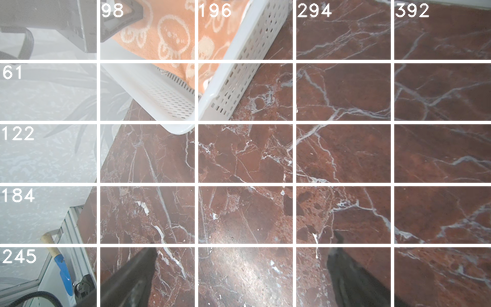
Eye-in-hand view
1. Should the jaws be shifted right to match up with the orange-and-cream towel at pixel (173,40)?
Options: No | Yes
No
